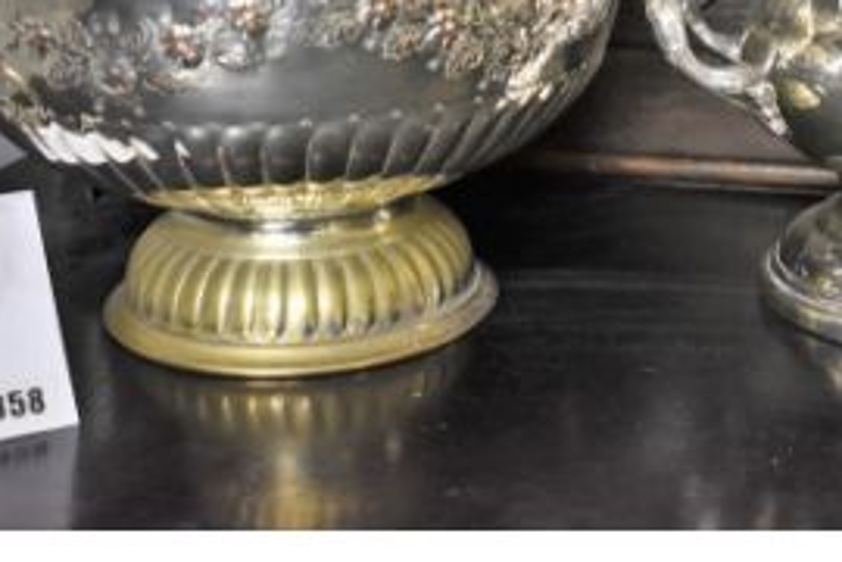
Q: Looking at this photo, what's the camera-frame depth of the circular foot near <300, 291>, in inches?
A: Approx. 39.7 in.
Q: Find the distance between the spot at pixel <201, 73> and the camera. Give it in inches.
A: Approx. 37.1 in.
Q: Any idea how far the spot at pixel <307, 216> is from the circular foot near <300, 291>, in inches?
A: Approx. 1.2 in.
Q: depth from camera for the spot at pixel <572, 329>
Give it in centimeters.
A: Approx. 104.9 cm.
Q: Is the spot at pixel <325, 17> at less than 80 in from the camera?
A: Yes.
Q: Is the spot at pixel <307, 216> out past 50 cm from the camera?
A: Yes.
